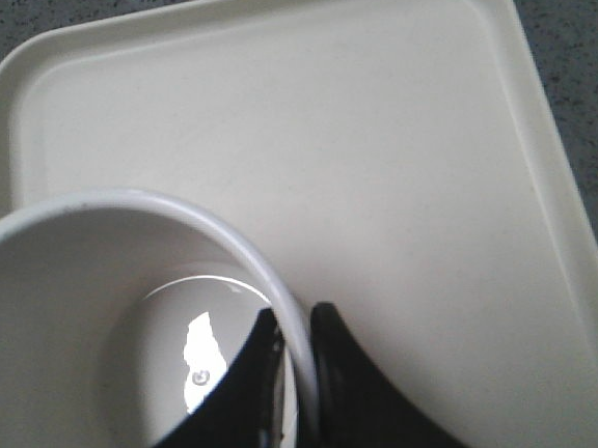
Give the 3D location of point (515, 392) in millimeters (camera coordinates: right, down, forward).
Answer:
(76, 59, 184)

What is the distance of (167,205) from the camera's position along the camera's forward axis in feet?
0.359

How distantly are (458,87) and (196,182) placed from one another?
0.114 metres

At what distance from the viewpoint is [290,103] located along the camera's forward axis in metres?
0.214

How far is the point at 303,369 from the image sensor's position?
9.7cm

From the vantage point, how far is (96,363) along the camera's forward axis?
16.3 cm

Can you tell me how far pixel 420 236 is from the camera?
0.198 m

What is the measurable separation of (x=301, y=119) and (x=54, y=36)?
0.367 ft

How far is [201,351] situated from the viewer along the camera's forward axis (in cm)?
16.9

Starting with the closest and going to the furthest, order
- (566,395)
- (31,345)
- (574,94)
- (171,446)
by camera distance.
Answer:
(171,446)
(31,345)
(566,395)
(574,94)

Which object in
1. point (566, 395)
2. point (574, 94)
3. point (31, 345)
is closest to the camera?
point (31, 345)

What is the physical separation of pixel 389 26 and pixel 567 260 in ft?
0.387

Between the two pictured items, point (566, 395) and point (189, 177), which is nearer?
point (566, 395)

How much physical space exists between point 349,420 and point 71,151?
0.186m

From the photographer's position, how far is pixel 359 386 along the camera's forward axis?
0.268 ft

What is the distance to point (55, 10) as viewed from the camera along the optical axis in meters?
0.234

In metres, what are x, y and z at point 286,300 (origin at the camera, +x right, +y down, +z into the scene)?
(-0.003, 0.015, 0.102)

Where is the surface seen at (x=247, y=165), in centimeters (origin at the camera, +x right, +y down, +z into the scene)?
(-2.1, -2.4, 21.0)

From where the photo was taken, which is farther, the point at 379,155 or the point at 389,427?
the point at 379,155

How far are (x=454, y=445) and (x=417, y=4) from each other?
0.651 feet

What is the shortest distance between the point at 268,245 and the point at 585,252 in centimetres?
11.5

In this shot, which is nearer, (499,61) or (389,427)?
(389,427)

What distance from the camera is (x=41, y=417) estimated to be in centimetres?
14.1
